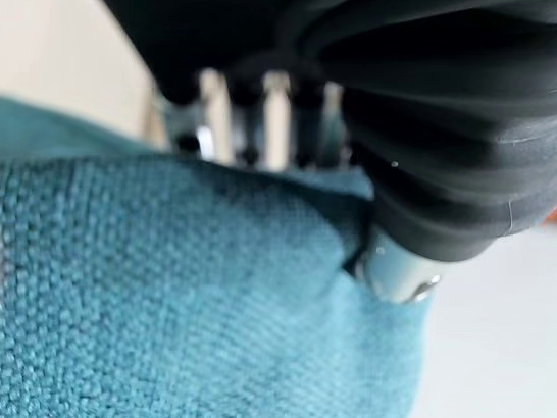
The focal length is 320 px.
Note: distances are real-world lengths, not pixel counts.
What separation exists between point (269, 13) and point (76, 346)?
0.09m

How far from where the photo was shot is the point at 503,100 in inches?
1.82

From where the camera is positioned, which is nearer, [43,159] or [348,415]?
[43,159]

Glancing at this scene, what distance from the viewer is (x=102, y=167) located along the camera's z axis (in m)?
0.08

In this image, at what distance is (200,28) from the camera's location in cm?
7.6

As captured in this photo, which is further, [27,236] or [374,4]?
[27,236]

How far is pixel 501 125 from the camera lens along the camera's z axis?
52 mm

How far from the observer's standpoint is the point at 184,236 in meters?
0.08

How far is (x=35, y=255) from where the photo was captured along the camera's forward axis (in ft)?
0.24

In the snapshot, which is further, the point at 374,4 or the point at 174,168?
the point at 174,168

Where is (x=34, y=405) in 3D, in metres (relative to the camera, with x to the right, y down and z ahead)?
(-0.054, 0.044, 0.071)

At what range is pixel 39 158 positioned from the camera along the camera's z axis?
0.246 ft

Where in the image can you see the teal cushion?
(162,303)

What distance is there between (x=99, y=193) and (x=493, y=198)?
8.4cm

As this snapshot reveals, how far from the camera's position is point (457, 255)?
7.3 cm

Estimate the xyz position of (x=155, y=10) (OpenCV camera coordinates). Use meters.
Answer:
(-0.026, -0.042, 0.071)

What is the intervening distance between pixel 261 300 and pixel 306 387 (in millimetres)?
31

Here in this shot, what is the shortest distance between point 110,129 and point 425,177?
0.09 meters
